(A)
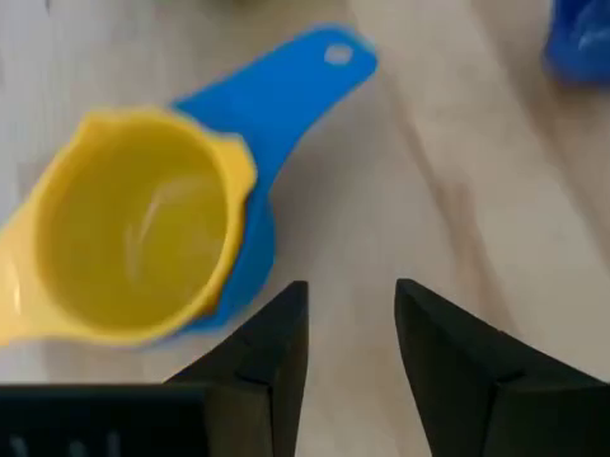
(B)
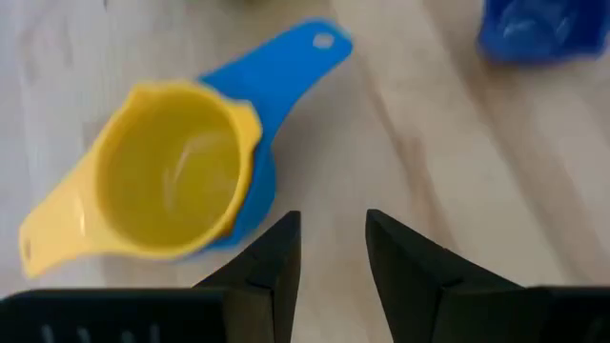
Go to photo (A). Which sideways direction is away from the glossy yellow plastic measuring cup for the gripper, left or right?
Right
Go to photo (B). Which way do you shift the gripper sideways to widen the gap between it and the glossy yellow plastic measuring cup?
Right
